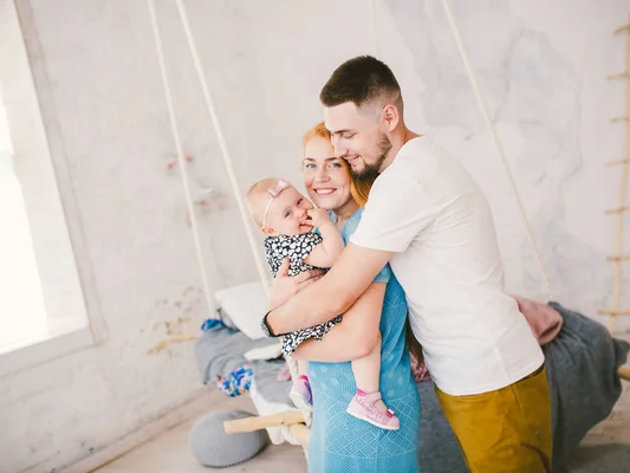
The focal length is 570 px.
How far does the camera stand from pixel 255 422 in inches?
77.2

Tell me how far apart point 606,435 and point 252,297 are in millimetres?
1926

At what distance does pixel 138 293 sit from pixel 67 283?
442 mm

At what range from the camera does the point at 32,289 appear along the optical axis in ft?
10.9

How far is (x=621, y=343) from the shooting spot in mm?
2364

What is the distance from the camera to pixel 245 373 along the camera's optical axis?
275cm

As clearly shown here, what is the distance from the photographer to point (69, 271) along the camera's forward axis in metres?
3.26

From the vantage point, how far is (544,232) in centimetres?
375

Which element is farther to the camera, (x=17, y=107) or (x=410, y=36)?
(x=410, y=36)

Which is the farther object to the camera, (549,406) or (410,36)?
(410,36)

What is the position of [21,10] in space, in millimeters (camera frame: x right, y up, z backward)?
(-1601, 1236, -3099)

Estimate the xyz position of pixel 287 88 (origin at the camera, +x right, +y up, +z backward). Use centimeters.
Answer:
(-22, 121, -464)

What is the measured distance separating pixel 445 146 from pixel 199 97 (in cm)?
181

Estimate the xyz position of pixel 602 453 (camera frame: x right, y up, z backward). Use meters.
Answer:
(1.20, -0.90, -2.38)

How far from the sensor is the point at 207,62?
14.3ft

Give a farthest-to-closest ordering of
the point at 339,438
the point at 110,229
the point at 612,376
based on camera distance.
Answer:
1. the point at 110,229
2. the point at 612,376
3. the point at 339,438

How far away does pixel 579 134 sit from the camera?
358 centimetres

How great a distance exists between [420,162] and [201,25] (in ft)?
11.7

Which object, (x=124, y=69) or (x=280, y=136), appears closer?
(x=124, y=69)

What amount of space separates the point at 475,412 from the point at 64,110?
290 cm

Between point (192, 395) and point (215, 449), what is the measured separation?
1.03m

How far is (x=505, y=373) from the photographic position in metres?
1.31

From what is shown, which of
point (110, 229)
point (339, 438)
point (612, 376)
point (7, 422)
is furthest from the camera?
point (110, 229)
